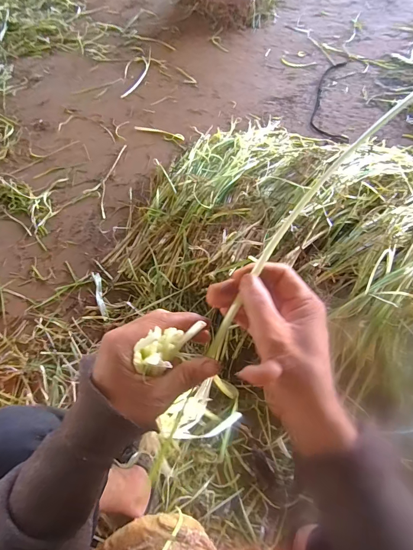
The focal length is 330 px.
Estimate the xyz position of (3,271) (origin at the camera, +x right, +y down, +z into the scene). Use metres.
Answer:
(-0.605, -0.010, 0.982)

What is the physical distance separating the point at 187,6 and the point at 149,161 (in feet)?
3.699

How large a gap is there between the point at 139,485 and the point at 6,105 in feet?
5.046

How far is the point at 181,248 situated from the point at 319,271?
0.359 m

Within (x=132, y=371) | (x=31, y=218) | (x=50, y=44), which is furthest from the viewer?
(x=50, y=44)

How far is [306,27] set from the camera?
1.605m

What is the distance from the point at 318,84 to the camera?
1.350 metres

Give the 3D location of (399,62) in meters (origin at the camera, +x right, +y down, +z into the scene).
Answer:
(0.834, -0.921, 1.424)

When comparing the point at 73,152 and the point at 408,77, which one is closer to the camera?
the point at 73,152

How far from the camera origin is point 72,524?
0.842ft

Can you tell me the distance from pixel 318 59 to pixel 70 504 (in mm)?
1750

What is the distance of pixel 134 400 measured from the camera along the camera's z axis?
0.236m

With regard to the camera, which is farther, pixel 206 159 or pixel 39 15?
pixel 39 15

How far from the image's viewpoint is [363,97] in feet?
4.331

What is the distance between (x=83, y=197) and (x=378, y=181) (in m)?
0.889

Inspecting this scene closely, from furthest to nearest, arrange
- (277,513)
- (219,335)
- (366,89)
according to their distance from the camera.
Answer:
(366,89)
(277,513)
(219,335)

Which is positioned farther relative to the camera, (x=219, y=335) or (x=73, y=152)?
(x=73, y=152)

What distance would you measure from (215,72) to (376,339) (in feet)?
4.224

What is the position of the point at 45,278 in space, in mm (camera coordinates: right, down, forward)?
(-469, 11, 958)

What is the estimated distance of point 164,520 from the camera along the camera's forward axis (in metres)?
0.512

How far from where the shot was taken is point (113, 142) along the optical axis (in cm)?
123.3

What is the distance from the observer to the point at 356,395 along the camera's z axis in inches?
29.34

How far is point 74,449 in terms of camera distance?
23.7cm
